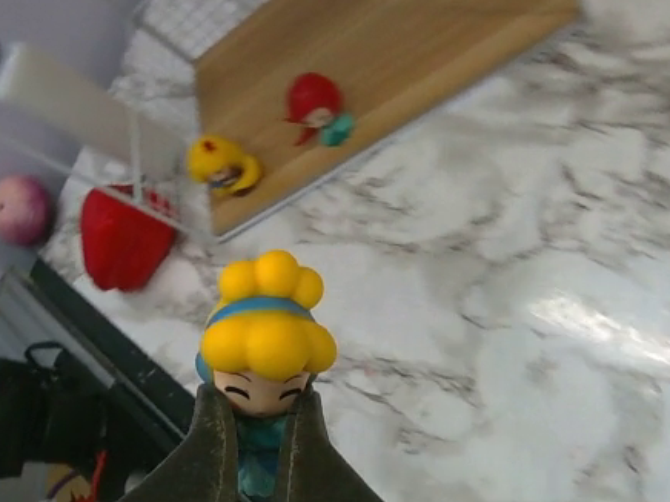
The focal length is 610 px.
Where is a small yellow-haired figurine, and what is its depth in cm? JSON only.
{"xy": [265, 346], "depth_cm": 11.9}
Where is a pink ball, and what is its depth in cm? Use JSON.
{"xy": [19, 208], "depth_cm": 63.6}
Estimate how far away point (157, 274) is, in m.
0.536
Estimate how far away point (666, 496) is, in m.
0.269
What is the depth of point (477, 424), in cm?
32.9
